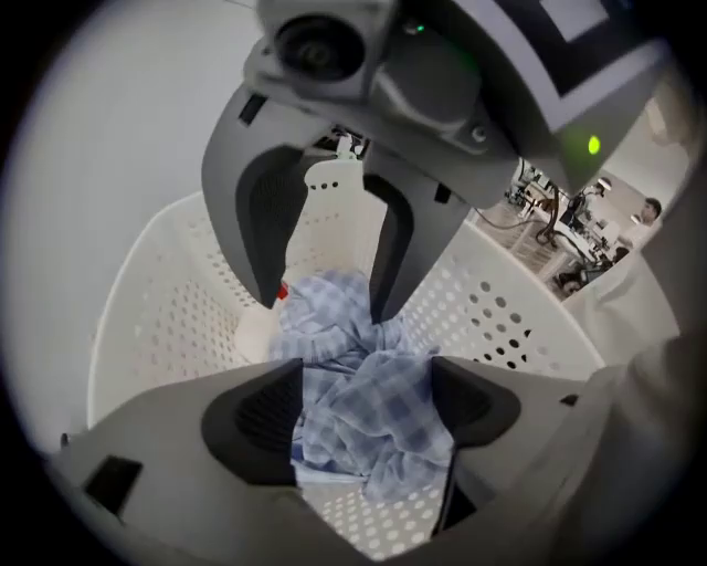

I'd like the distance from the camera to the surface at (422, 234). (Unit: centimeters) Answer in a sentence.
Its depth is about 9.0 centimeters.

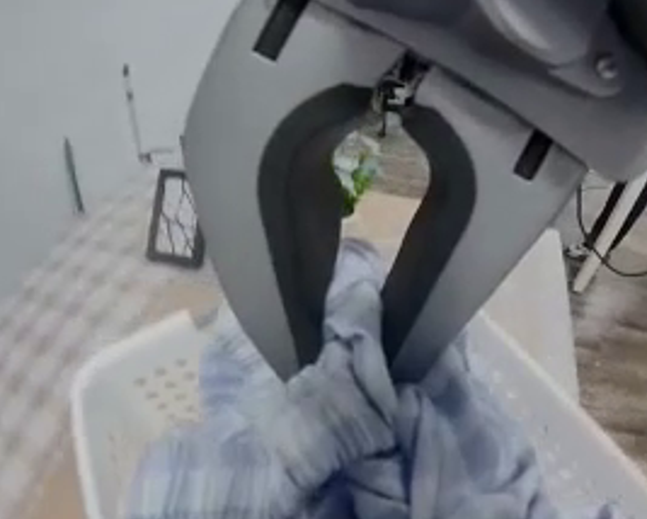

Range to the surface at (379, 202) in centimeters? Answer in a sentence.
It's roughly 72.3 centimeters from the lens.

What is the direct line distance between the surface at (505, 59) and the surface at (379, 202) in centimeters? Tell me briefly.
Somewhere around 65.7 centimeters.

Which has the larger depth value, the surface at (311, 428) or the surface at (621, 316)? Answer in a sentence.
The surface at (621, 316) lies farther out.

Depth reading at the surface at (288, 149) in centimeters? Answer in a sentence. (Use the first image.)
It's 6.4 centimeters away.

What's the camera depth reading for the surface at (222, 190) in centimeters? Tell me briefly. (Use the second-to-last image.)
7.1 centimeters from the camera.

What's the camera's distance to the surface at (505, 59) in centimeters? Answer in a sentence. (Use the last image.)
It's 7.3 centimeters away.

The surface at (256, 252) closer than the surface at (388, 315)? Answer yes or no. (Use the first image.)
Yes

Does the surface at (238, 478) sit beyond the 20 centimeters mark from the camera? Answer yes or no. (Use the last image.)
No

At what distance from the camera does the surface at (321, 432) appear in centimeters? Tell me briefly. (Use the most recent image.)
Roughly 8.4 centimeters from the viewpoint.

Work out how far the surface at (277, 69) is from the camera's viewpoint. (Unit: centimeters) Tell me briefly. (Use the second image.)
Roughly 8.6 centimeters.

